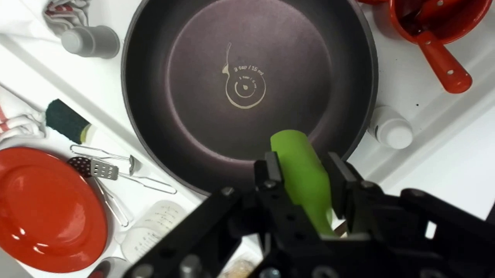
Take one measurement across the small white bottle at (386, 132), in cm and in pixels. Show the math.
Physical size ≈ 4.1 cm
Edge pixels: (378, 142), (401, 116)
Size in the image = √((401 − 378)² + (142 − 116)²) = 35 px
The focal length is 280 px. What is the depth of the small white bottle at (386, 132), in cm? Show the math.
Distance = focal length × physical size / size in the image = 280 × 4.1 / 35 = 32.8 cm
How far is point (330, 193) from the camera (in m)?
0.154
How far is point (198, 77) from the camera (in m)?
0.402
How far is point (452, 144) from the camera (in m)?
0.384
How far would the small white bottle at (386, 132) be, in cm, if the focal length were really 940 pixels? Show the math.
Distance = focal length × physical size / size in the image = 940 × 4.1 / 35 = 110.1 cm
